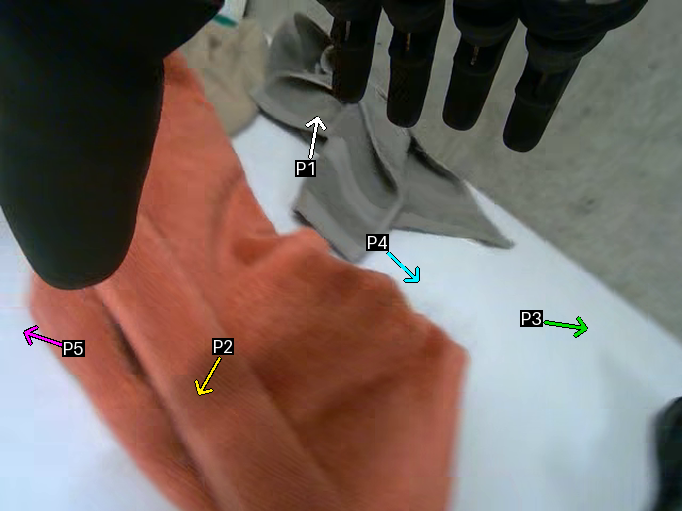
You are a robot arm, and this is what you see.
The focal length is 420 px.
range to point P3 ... 437 mm
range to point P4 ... 374 mm
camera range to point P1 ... 482 mm
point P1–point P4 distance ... 229 mm
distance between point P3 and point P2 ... 405 mm
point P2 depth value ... 195 mm
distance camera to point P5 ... 200 mm
